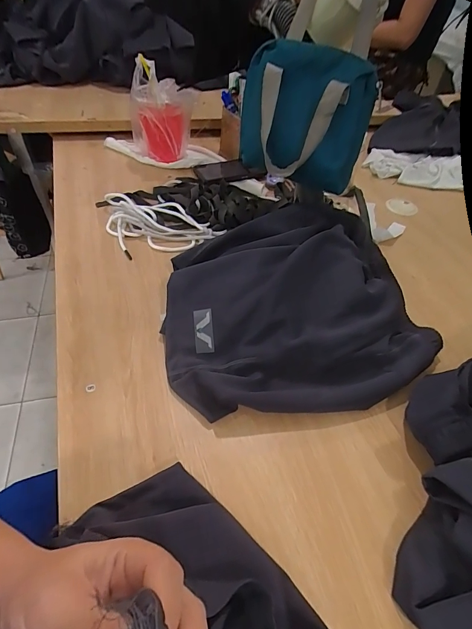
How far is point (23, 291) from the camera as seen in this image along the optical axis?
155.9 cm

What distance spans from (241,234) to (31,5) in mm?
1141

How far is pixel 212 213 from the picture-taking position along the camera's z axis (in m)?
0.652

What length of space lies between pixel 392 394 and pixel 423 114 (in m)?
0.932

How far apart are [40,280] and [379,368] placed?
1.601 m

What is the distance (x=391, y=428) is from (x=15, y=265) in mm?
1822

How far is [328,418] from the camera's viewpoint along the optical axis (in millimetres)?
423

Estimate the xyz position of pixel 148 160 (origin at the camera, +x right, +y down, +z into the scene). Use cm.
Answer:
(-20.4, -35.9, 82.0)

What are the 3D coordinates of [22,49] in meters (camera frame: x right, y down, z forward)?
(-0.596, -0.739, 0.979)

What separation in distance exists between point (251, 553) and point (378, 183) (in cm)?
80.2

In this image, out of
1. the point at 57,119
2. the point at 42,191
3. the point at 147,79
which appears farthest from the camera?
the point at 42,191

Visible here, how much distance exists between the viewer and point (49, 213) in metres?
1.256

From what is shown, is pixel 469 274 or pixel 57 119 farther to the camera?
pixel 57 119

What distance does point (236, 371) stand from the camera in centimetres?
44.3

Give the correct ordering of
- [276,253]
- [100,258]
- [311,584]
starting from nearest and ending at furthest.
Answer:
[311,584]
[276,253]
[100,258]

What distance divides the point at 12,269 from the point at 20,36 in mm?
1000

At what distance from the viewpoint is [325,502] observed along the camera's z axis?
363mm

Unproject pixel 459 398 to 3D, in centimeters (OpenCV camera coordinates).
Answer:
(24.4, 9.1, 38.3)

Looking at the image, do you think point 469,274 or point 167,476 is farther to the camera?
point 469,274

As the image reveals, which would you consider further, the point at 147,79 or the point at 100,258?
the point at 147,79

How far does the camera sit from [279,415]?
422 mm

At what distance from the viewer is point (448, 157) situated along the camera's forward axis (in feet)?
2.830

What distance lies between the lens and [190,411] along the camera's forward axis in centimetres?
42.4
